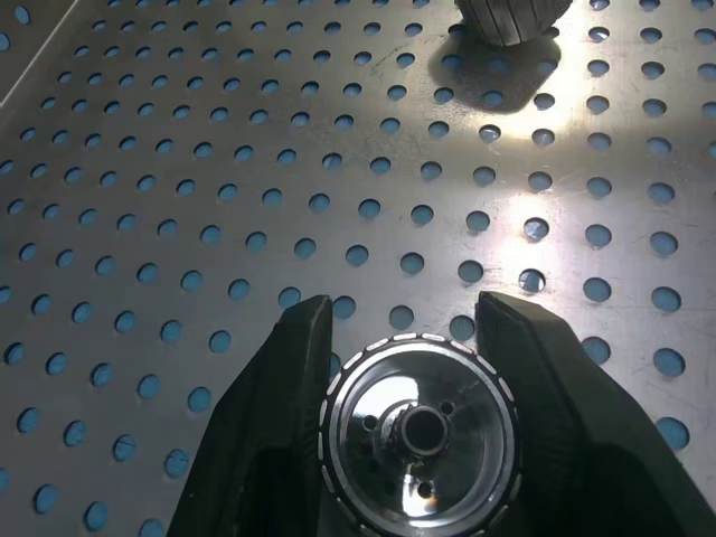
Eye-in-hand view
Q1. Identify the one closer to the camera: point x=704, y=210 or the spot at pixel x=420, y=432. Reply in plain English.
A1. Weighing point x=704, y=210 against the spot at pixel x=420, y=432 for camera distance, the nearer is the spot at pixel x=420, y=432.

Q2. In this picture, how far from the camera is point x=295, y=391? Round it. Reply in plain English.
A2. The distance from the camera to point x=295, y=391 is 7cm.

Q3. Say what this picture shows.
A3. Two dark gripper fingers hold a shiny round part with a hole in its centre above a surface covered in rows of round holes, with part of a dark ridged object at the top edge.

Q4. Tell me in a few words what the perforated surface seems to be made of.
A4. Shiny metal, perhaps steel

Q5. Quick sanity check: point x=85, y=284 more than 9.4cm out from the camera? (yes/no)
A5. yes

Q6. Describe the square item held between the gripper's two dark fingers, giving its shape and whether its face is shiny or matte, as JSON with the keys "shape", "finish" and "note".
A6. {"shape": "round", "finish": "shiny", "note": "The item between the fingers is round, not square."}

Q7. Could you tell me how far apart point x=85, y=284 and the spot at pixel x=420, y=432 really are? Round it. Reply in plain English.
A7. The direct distance between point x=85, y=284 and the spot at pixel x=420, y=432 works out to 12cm.

